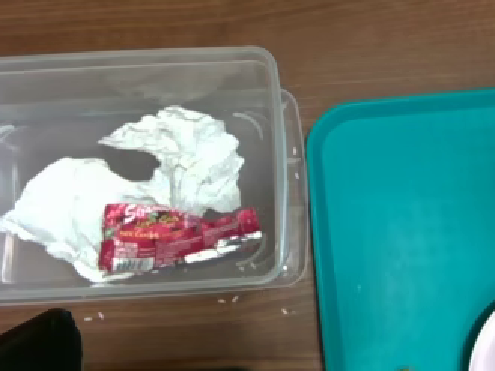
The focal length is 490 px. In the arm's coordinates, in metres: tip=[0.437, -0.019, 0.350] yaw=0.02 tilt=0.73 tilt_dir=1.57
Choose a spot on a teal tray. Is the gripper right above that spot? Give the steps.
Teal tray: pixel (474, 190)
Spot straight below the gripper: (306, 309)
Gap right in the image ~ 0.157 m
Gap up in the image ~ 0.110 m
Image right, in the arm's axes = (cos(yaw), sin(yaw)) = (cos(0.02), sin(0.02)) = (1.000, 0.020)
Image up, in the arm's axes = (-sin(yaw), cos(yaw)) = (-0.020, 1.000)
Move = gap right * image right + gap up * image up = 0.157 * (1.000, 0.020) + 0.110 * (-0.020, 1.000) = (0.155, 0.113) m
Goal = tip + move = (0.437, -0.019) + (0.155, 0.113) = (0.592, 0.094) m
Distance to move = sqrt(0.155**2 + 0.113**2) = 0.192 m
Lined up (within 0.02 m)? 0.192 >= 0.02, so no
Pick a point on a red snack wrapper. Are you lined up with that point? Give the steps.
Red snack wrapper: pixel (157, 238)
Spot straight below the gripper: (306, 309)
Gap right in the image ~ -0.128 m
Gap up in the image ~ 0.058 m
Image right, in the arm's axes = (cos(yaw), sin(yaw)) = (cos(0.02), sin(0.02)) = (1.000, 0.020)
Image up, in the arm's axes = (-sin(yaw), cos(yaw)) = (-0.020, 1.000)
Move = gap right * image right + gap up * image up = -0.128 * (1.000, 0.020) + 0.058 * (-0.020, 1.000) = (-0.129, 0.055) m
Goal = tip + move = (0.437, -0.019) + (-0.129, 0.055) = (0.308, 0.036) m
Distance to move = sqrt((-0.129)**2 + 0.055**2) = 0.140 m
Lined up (within 0.02 m)? 0.140 >= 0.02, so no
